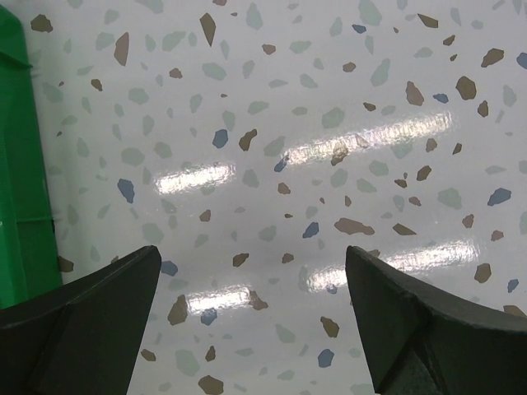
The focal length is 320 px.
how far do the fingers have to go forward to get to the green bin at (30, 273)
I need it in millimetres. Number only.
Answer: 32
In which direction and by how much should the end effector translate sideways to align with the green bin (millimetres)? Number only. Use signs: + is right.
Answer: -162
